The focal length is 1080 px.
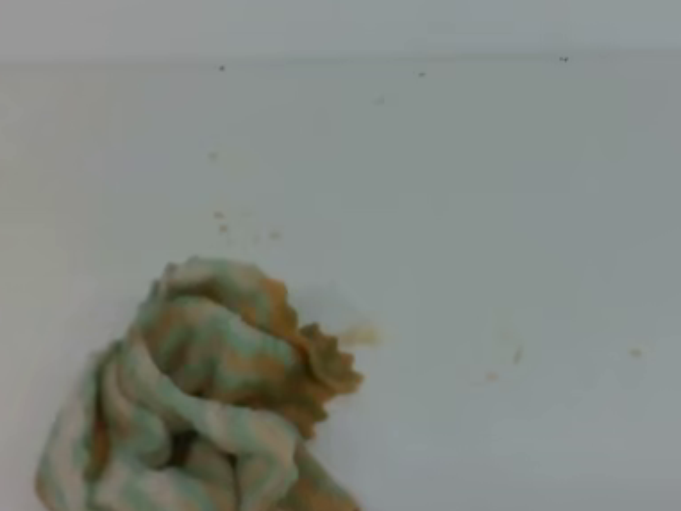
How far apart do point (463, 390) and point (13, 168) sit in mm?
250

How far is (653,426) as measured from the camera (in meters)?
0.39

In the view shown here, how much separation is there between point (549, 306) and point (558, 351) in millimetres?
27

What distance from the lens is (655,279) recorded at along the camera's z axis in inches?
18.11

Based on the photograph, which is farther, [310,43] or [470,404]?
[310,43]

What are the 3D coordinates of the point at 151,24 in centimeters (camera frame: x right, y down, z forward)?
(-10.6, -12.9, 62.3)

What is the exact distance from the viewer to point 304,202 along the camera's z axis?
1.662 ft

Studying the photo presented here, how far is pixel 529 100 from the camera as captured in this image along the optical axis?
0.59 meters

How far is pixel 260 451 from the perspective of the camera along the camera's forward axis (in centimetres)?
34.4

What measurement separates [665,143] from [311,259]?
0.663 feet

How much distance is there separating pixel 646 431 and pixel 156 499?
0.18 metres

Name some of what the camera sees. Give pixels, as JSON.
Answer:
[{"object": "rag", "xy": [195, 422]}]

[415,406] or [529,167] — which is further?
[529,167]

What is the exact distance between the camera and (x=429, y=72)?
0.61 metres

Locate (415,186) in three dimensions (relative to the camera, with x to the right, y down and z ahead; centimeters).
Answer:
(3.6, -3.3, 51.9)

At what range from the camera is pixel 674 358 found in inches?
16.58

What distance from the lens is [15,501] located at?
36.3 cm
